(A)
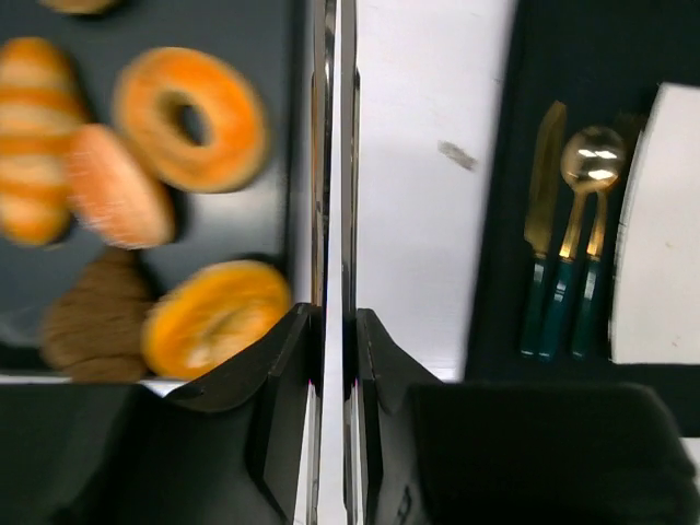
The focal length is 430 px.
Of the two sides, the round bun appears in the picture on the left.
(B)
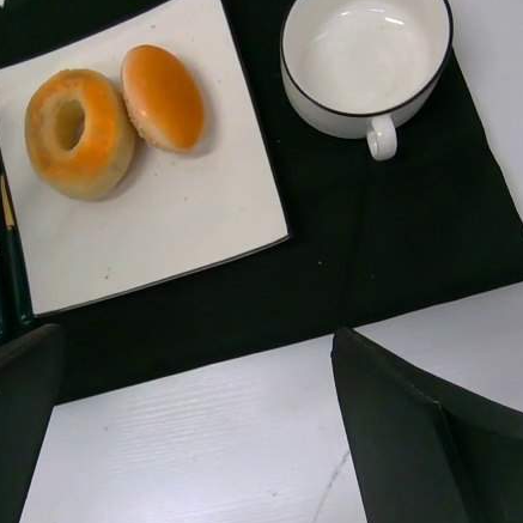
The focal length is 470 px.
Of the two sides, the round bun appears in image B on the left.
